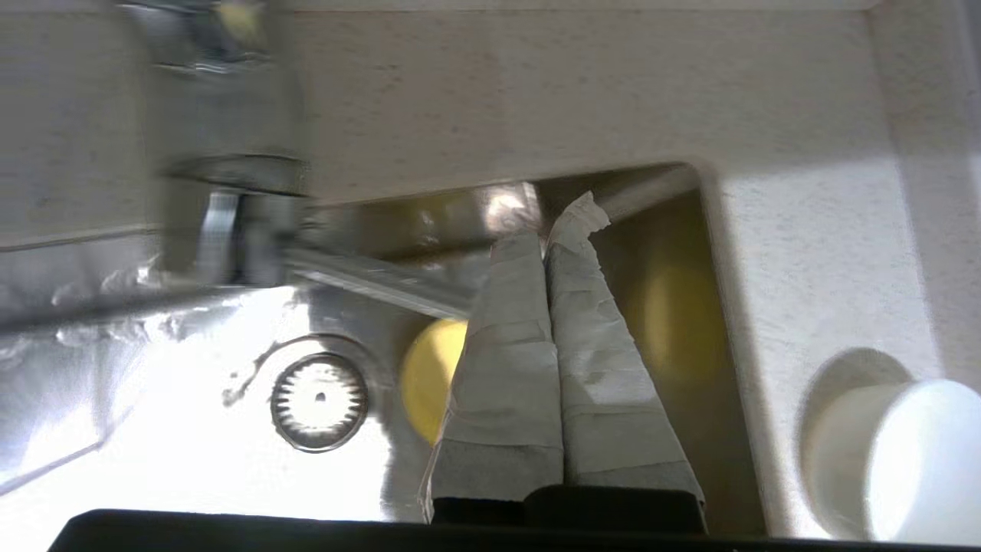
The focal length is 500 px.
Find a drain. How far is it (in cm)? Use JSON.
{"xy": [318, 401], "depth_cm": 42.7}
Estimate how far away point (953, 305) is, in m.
0.34
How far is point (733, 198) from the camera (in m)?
0.30
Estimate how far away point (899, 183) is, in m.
0.35
